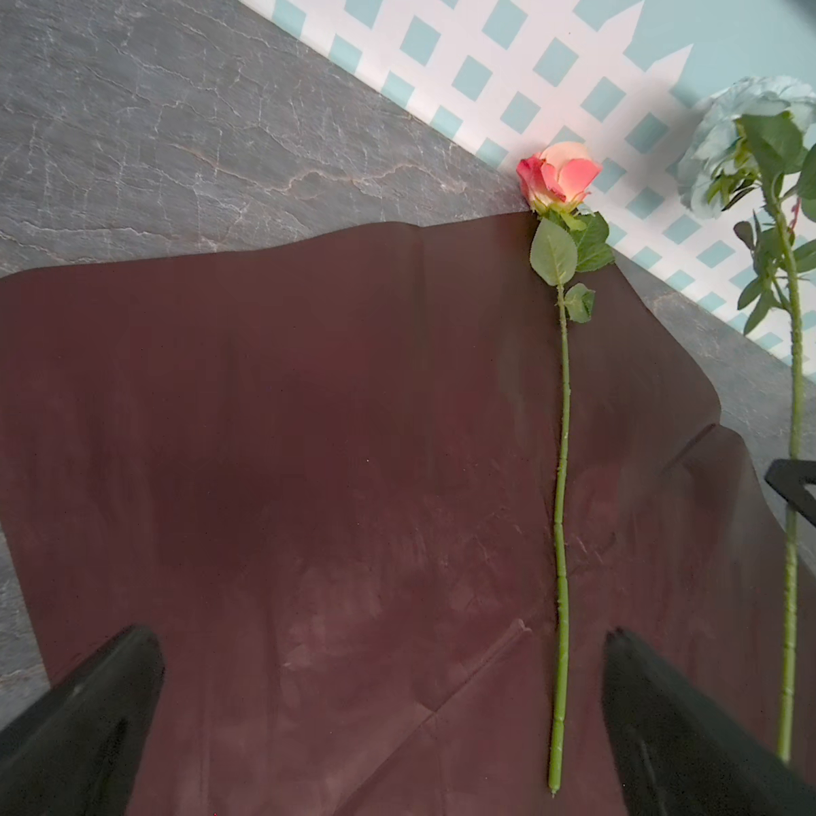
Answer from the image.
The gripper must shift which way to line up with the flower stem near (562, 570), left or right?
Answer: Right
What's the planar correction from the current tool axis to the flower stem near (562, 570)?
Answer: 124 millimeters to the right and 145 millimeters down
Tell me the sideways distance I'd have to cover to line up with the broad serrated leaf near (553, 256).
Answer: 164 millimeters to the right
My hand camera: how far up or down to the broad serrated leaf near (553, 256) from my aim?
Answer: 6 millimeters up
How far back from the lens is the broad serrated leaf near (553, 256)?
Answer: 415 millimeters
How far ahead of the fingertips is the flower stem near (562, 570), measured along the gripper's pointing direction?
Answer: 158 millimeters
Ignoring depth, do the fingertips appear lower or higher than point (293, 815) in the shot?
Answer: Higher
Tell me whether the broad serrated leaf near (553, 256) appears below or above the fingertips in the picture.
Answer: Above
